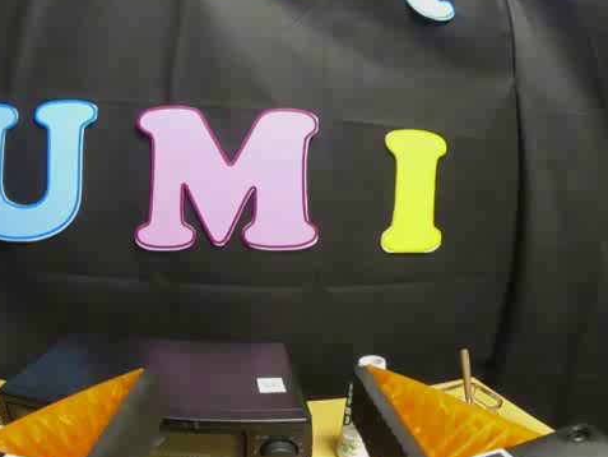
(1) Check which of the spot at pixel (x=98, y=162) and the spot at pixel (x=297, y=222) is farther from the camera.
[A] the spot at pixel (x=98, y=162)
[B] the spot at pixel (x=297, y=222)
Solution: B
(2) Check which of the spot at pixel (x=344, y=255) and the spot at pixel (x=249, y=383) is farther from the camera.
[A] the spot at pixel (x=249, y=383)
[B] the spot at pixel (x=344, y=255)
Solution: B
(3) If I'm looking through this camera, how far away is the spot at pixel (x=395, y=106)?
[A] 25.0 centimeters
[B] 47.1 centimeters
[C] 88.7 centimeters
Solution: C
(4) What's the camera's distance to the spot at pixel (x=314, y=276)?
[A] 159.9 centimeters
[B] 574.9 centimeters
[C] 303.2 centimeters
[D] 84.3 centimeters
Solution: D
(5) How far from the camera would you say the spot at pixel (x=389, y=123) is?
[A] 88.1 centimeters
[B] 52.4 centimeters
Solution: A
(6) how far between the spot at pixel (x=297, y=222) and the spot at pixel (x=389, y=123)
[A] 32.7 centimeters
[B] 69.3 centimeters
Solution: A
